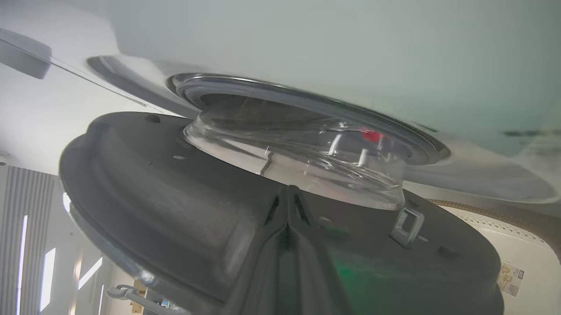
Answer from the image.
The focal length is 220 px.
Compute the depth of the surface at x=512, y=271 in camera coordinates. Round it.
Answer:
Estimated at 38 centimeters.
